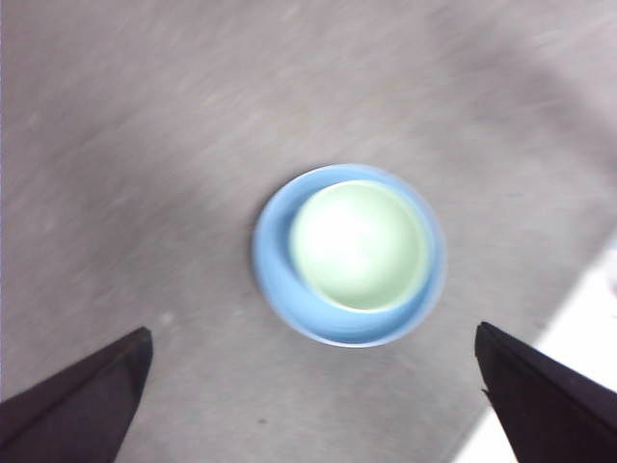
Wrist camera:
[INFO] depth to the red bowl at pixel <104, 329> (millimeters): can't see any red bowl
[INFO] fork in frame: 0
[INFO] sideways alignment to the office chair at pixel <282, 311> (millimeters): no office chair in this image
[INFO] the bowl at pixel <359, 246> camera range (millimeters): 489
